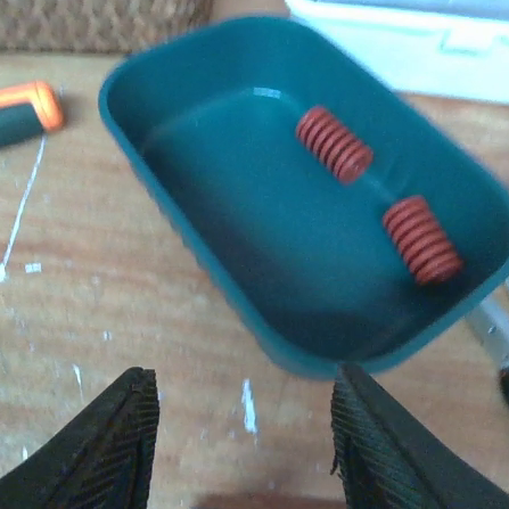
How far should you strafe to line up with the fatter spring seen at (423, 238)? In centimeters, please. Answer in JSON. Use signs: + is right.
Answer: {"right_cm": 10.6}
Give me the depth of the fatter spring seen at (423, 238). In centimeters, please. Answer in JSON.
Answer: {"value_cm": 26.8}
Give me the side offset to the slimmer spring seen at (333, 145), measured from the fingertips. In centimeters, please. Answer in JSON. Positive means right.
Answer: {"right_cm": 5.8}
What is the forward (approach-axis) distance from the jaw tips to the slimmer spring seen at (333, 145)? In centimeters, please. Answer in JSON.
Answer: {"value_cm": 23.4}
